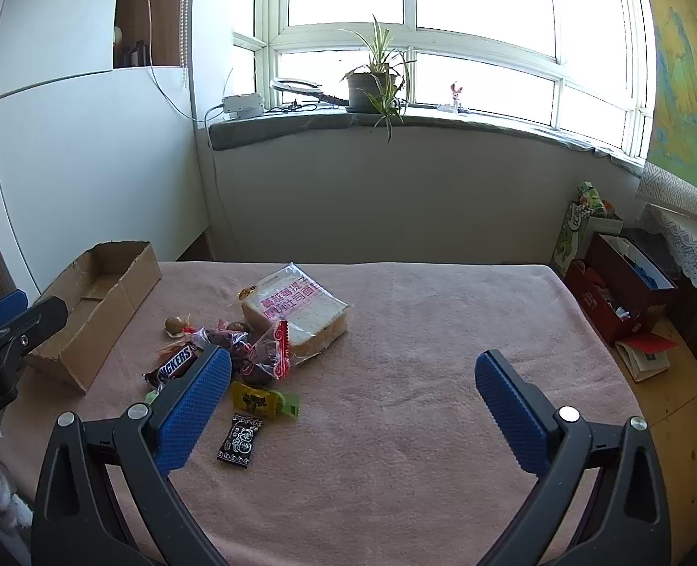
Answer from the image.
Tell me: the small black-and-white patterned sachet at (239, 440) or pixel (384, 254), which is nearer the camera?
small black-and-white patterned sachet at (239, 440)

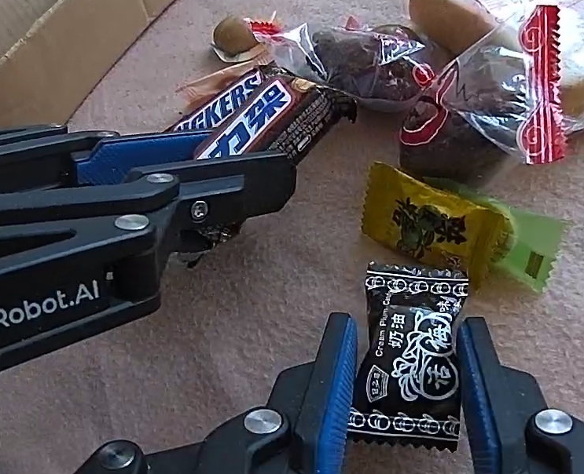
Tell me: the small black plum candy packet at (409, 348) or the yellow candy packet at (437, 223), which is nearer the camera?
small black plum candy packet

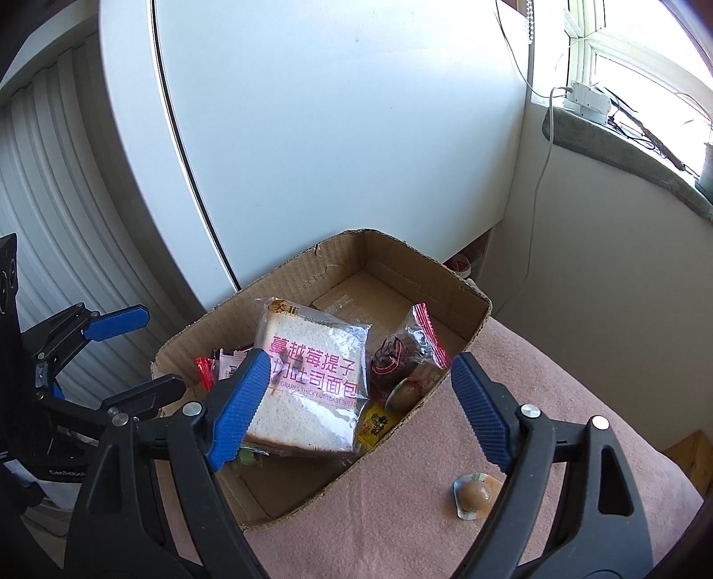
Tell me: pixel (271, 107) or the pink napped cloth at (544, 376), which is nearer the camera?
pixel (271, 107)

